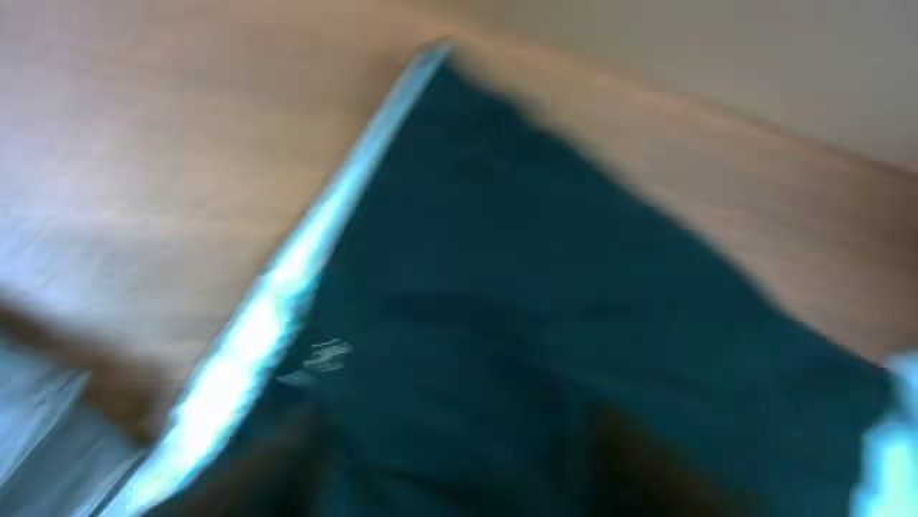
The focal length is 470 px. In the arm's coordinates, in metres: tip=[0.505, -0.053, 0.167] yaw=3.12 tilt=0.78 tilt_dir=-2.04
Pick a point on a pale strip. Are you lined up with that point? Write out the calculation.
Pale strip: pixel (258, 331)
Where the gripper would land if lowered straight down: (331, 389)
Error right in the picture ≈ -0.040 m
Error up in the picture ≈ 0.030 m
Picture right, in the arm's axes = (cos(yaw), sin(yaw)) = (cos(3.12), sin(3.12)) = (-1.000, 0.022)
Picture up, in the arm's axes = (-sin(yaw), cos(yaw)) = (-0.022, -1.000)
Move = error right · picture right + error up · picture up = -0.040 · (-1.000, 0.022) + 0.030 · (-0.022, -1.000) = (0.039, -0.031) m
Goal = tip + move = (0.505, -0.053) + (0.039, -0.031) = (0.544, -0.084) m
Distance to move = √(0.039² + (-0.031)²) = 0.050 m
Lined up (within 0.02 m)? 0.050 ≥ 0.02, so no
